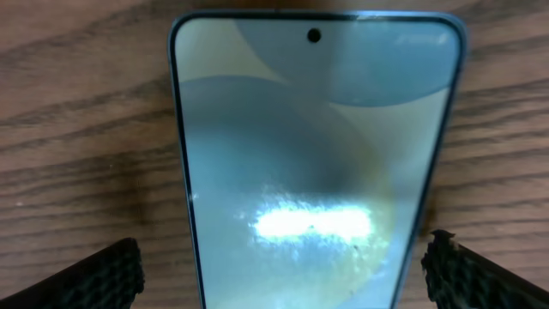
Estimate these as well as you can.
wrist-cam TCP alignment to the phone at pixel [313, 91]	Right by 11 millimetres; up by 55 millimetres.
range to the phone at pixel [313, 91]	74 millimetres.
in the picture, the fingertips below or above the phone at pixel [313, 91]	Below.
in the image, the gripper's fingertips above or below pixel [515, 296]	Above.
